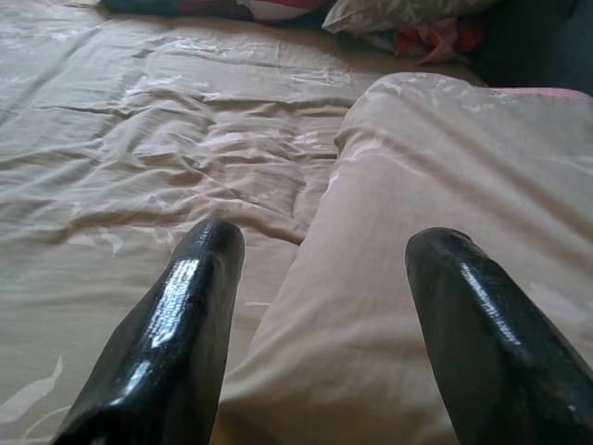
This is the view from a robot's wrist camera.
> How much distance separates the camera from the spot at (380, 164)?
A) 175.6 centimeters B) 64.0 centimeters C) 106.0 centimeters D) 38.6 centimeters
D
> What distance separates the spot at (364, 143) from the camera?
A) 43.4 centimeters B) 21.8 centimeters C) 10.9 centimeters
A
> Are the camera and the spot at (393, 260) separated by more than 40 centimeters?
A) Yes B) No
B
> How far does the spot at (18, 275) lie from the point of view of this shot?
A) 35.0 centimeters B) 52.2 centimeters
A
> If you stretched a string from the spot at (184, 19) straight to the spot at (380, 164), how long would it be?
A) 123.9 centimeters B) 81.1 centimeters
B
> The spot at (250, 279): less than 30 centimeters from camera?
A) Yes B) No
B
